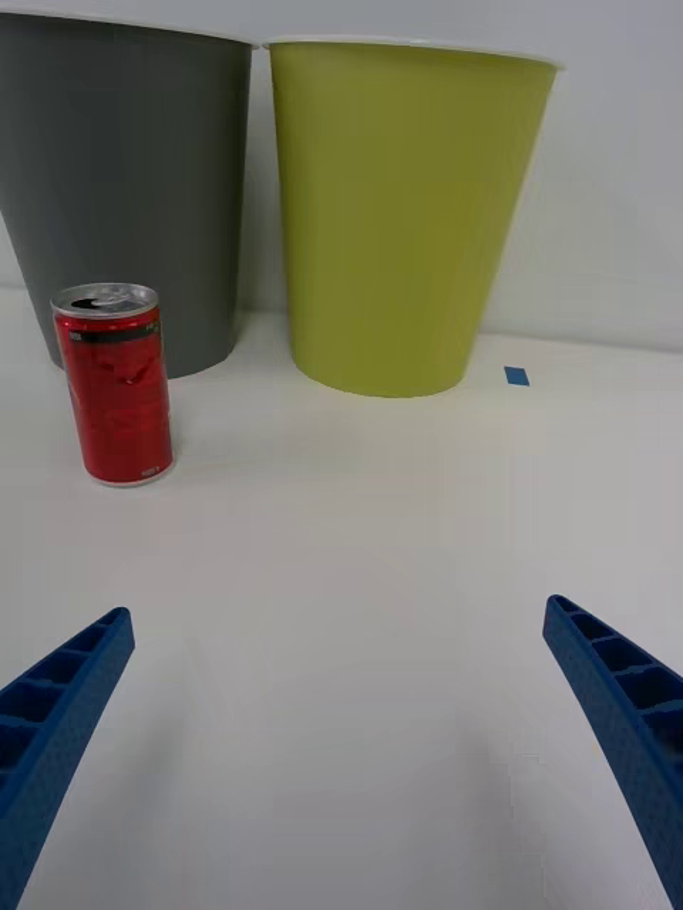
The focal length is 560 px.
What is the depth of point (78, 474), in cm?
33.4
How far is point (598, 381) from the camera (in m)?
0.504
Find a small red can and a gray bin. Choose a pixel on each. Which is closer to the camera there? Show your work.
Small red can: at (115, 384), depth ≈ 28.6 cm
Gray bin: at (121, 184), depth ≈ 35.1 cm
Compare the depths: 28.6 < 35.1
Closer: small red can
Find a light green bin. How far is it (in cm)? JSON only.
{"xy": [400, 213], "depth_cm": 36.1}
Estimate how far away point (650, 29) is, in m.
0.437
